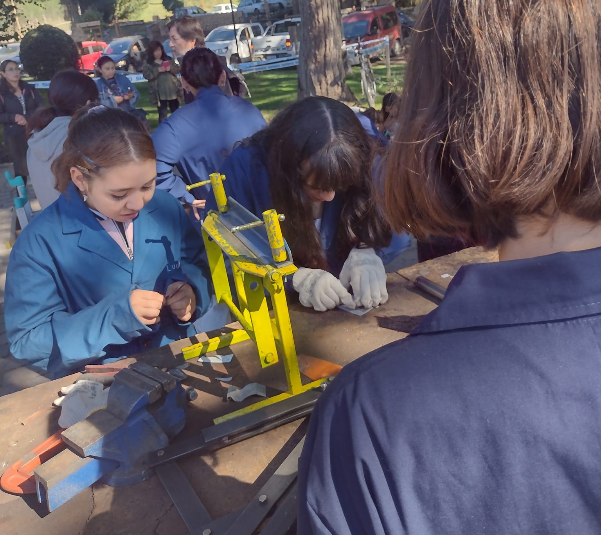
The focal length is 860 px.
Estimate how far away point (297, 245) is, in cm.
292.0
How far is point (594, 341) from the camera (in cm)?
144.4
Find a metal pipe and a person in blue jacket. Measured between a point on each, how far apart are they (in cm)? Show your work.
Metal pipe: at (275, 234), depth ~ 208.1 cm
Person in blue jacket: at (105, 255), depth ~ 265.7 cm
Difference across the image ~ 54.4 cm
Depth difference = 265.7 - 208.1 = 57.6 cm
Distance = sqrt(difference across the image**2 + depth difference**2) = sqrt(54.4**2 + 57.6**2) = 79.2 cm
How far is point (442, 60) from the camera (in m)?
1.549
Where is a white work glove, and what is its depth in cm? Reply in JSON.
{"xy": [320, 290], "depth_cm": 265.9}
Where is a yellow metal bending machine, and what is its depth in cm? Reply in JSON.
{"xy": [251, 286], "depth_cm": 221.8}
